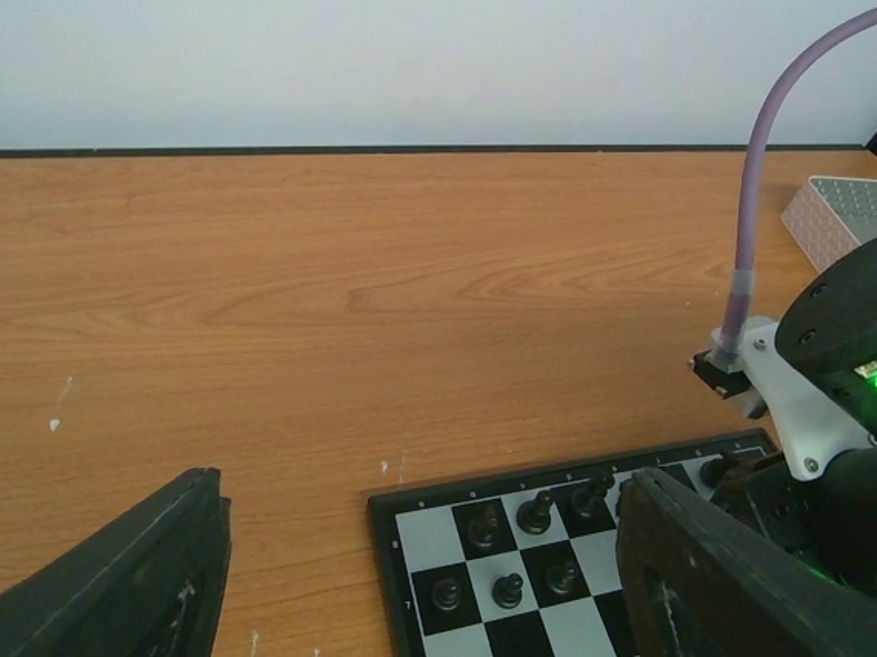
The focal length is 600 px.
Question: Along the gripper's pointing direction, how far is the fingertip plane from the black pawn located at (508, 586)?
A. 31 millimeters
B. 67 millimeters
C. 146 millimeters
Answer: C. 146 millimeters

Question: The black pawn located at (508, 586) is on the left or the right of the end effector?
A. right
B. left
Answer: A. right

Question: Does the robot need to move its hand up or down, as its camera sees things, to point at the black pawn located at (508, 586)?
A. down
B. up
Answer: A. down

